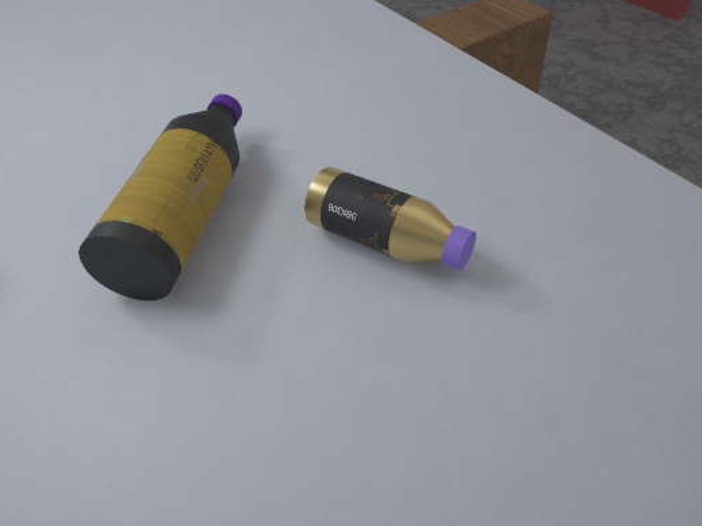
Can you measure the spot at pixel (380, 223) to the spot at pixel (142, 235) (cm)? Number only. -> 16
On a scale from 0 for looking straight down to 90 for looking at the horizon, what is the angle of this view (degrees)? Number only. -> 43
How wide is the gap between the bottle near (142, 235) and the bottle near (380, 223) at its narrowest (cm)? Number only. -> 7
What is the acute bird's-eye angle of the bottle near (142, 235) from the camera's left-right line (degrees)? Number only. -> 79
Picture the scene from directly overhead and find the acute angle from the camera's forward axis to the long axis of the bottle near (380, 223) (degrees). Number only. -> 53
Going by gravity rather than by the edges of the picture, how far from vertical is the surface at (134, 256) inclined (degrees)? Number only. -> 0
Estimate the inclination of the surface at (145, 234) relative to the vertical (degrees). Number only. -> 55
